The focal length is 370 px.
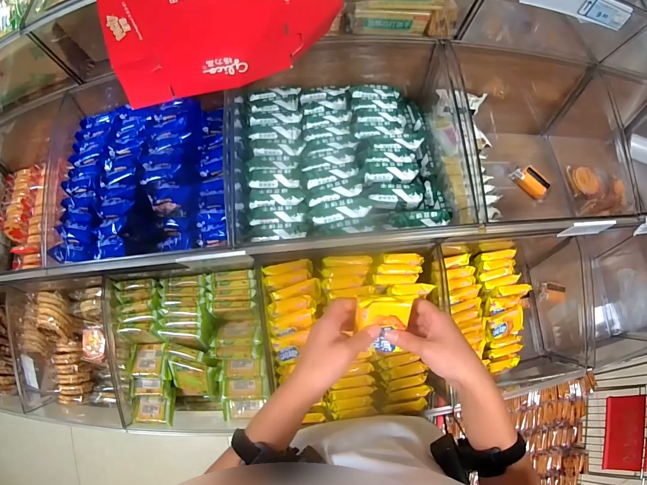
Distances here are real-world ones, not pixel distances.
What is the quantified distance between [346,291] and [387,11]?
420 millimetres

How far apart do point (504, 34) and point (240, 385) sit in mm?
863

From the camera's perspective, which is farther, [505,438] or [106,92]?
[106,92]

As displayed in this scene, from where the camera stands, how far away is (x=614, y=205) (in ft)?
1.77

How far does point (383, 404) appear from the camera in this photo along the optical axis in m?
0.56

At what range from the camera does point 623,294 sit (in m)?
0.69

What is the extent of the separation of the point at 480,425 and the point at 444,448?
0.06 metres

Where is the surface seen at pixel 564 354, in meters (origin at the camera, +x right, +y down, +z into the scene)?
(0.557, 0.261, 0.698)

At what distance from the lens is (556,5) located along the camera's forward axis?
32.9 centimetres

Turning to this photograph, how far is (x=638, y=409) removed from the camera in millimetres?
631

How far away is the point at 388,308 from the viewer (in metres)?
0.38

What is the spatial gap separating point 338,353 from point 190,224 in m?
0.29

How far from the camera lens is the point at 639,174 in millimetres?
634

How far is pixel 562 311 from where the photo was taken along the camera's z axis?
29.42 inches

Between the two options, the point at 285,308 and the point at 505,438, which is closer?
the point at 505,438

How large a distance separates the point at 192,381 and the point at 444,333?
17.82 inches

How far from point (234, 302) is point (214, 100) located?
0.33 metres

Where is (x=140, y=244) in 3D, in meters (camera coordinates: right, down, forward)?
(-0.259, 0.000, 0.476)

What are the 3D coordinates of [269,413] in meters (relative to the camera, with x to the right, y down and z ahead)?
(-0.055, 0.164, 0.328)

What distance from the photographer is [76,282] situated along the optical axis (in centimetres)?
63.2
